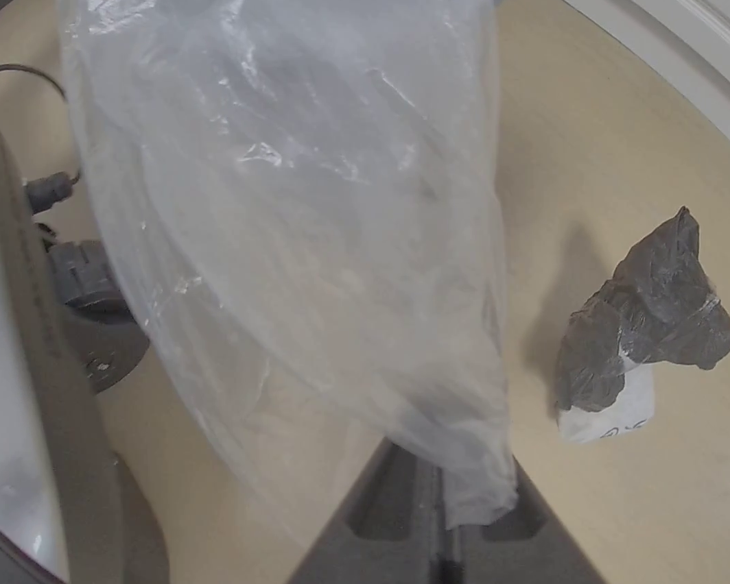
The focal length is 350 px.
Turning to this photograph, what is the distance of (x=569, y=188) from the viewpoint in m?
0.341

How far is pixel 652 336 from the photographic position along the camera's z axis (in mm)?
184

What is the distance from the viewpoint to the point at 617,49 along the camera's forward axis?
0.395m

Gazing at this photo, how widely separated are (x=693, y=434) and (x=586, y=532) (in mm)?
157

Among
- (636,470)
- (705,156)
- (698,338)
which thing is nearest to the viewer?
(698,338)

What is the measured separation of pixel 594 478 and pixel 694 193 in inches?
15.01

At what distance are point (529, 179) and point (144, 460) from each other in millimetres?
484

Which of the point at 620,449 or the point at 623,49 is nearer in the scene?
the point at 620,449

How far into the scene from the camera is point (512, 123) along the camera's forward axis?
363 mm

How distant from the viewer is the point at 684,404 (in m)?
0.279

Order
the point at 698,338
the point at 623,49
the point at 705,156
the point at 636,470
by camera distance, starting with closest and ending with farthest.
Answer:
the point at 698,338, the point at 636,470, the point at 705,156, the point at 623,49

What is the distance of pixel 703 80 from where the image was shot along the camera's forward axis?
12.52 inches

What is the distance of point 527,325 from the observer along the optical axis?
1.021 ft

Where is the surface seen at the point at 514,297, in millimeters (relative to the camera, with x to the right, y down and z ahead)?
(140, 9, 318)

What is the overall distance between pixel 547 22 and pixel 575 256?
0.406m

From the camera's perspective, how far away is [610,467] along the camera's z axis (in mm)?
275

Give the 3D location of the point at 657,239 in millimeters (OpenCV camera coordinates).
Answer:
(182, -26, 174)

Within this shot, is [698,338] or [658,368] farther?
[658,368]

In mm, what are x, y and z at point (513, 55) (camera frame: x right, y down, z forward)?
(198, -323, 391)

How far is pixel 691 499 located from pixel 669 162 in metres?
0.420

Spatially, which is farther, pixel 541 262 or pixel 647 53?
pixel 647 53

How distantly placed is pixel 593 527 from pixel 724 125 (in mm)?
598

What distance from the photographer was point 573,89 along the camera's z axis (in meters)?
0.375
